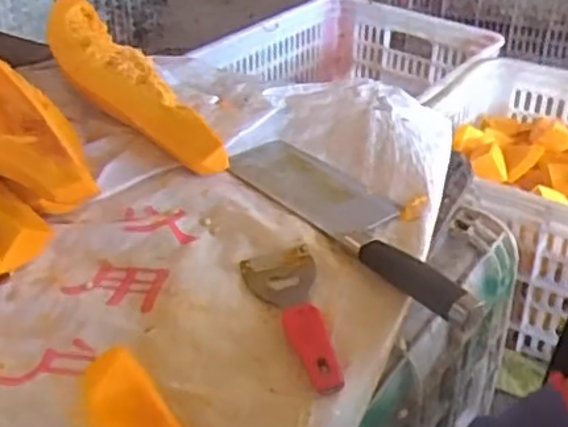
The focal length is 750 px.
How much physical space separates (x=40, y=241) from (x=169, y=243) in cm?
10.9

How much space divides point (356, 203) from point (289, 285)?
0.134 meters

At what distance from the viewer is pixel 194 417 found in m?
0.485

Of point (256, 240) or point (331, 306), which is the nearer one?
point (331, 306)

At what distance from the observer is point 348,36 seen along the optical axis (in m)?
1.476

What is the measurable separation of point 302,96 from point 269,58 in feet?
1.757

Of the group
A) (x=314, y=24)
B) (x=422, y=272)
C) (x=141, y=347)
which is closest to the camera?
(x=141, y=347)

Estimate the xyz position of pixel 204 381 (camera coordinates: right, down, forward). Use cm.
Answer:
(-5.5, 11.6, 51.5)

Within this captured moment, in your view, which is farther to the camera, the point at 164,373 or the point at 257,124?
the point at 257,124

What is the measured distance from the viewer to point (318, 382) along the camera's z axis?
51.3 cm

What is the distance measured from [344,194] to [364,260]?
0.311 ft

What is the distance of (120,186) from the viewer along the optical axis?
0.707m

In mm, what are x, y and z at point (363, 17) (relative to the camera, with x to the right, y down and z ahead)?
(151, -374, 1440)

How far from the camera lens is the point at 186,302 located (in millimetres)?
580

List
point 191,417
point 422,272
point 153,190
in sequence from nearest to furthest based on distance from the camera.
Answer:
point 191,417 < point 422,272 < point 153,190

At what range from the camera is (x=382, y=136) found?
0.776 metres

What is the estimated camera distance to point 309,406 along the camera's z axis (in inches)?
20.08

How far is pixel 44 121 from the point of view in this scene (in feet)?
2.218

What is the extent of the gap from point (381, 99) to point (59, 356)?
1.499 feet

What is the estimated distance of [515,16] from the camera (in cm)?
194.5

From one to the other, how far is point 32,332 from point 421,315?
0.982 ft

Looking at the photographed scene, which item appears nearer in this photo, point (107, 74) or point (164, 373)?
point (164, 373)

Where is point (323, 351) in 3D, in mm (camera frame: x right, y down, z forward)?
(28, 99, 536)
